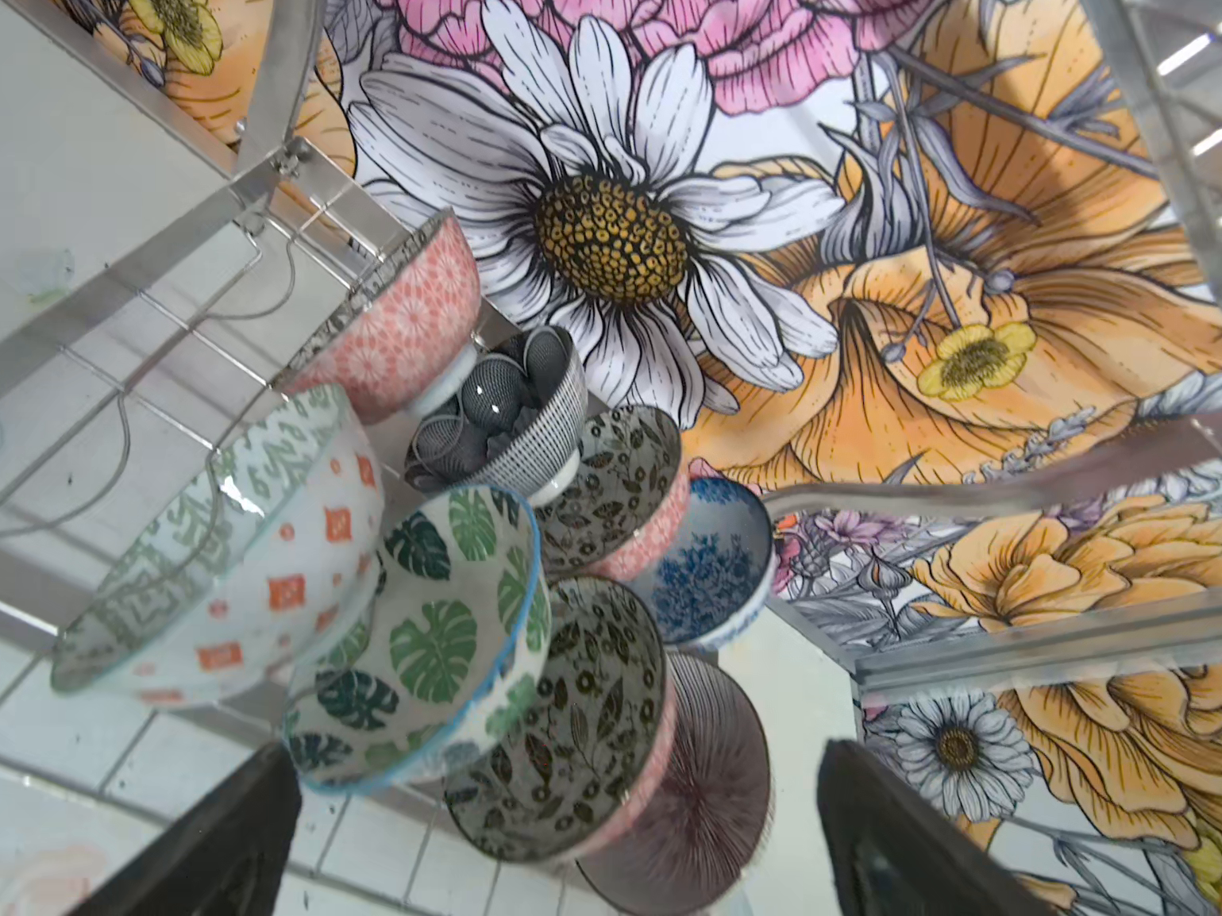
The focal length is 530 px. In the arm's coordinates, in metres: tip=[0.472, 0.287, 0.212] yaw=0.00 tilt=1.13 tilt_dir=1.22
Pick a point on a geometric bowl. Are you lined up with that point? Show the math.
Geometric bowl: pixel (273, 573)
Where the gripper would land if lowered straight down: (354, 791)
Offset right in the image ~ -0.042 m
Offset up in the image ~ 0.046 m
Image right, in the arm's axes = (cos(yaw), sin(yaw)) = (cos(0.00), sin(0.00)) = (1.000, 0.000)
Image up, in the arm's axes = (-sin(yaw), cos(yaw)) = (0.000, 1.000)
Move = offset right * image right + offset up * image up = -0.042 * (1.000, 0.000) + 0.046 * (0.000, 1.000) = (-0.042, 0.046) m
Target = tip + move = (0.472, 0.287) + (-0.042, 0.046) = (0.430, 0.333) m
Distance to move = sqrt((-0.042)**2 + 0.046**2) = 0.062 m
Lined up (within 0.02 m)? 0.062 >= 0.02, so no
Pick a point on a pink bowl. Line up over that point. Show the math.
Pink bowl: pixel (406, 317)
Where the gripper would land if lowered straight down: (354, 791)
Offset right in the image ~ -0.019 m (measured parallel to the ground, though from here the point appears right of the landing spot)
Offset up in the image ~ 0.154 m
Image right, in the arm's axes = (cos(yaw), sin(yaw)) = (cos(0.00), sin(0.00)) = (1.000, 0.000)
Image up, in the arm's axes = (-sin(yaw), cos(yaw)) = (0.000, 1.000)
Move = offset right * image right + offset up * image up = -0.019 * (1.000, 0.000) + 0.154 * (0.000, 1.000) = (-0.019, 0.154) m
Target = tip + move = (0.472, 0.287) + (-0.019, 0.154) = (0.453, 0.441) m
Distance to move = sqrt((-0.019)**2 + 0.154**2) = 0.155 m
Lined up to begin with (within 0.02 m)? 0.155 >= 0.02, so no
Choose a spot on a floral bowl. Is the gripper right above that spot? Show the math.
Floral bowl: pixel (587, 706)
Where the gripper would land if lowered straight down: (354, 791)
Offset right in the image ~ 0.127 m
Offset up in the image ~ 0.038 m
Image right, in the arm's axes = (cos(yaw), sin(yaw)) = (cos(0.00), sin(0.00)) = (1.000, 0.000)
Image up, in the arm's axes = (-sin(yaw), cos(yaw)) = (0.000, 1.000)
Move = offset right * image right + offset up * image up = 0.127 * (1.000, 0.000) + 0.038 * (0.000, 1.000) = (0.127, 0.038) m
Target = tip + move = (0.472, 0.287) + (0.127, 0.038) = (0.599, 0.325) m
Distance to move = sqrt(0.127**2 + 0.038**2) = 0.133 m
Lined up (within 0.02 m)? 0.133 >= 0.02, so no
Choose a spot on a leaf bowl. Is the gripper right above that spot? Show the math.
Leaf bowl: pixel (440, 631)
Where the gripper would land if lowered straight down: (354, 791)
Offset right in the image ~ 0.047 m
Offset up in the image ~ 0.064 m
Image right, in the arm's axes = (cos(yaw), sin(yaw)) = (cos(0.00), sin(0.00)) = (1.000, 0.000)
Image up, in the arm's axes = (-sin(yaw), cos(yaw)) = (0.000, 1.000)
Move = offset right * image right + offset up * image up = 0.047 * (1.000, 0.000) + 0.064 * (0.000, 1.000) = (0.047, 0.064) m
Target = tip + move = (0.472, 0.287) + (0.047, 0.064) = (0.519, 0.351) m
Distance to move = sqrt(0.047**2 + 0.064**2) = 0.079 m
Lined up (within 0.02 m)? 0.079 >= 0.02, so no
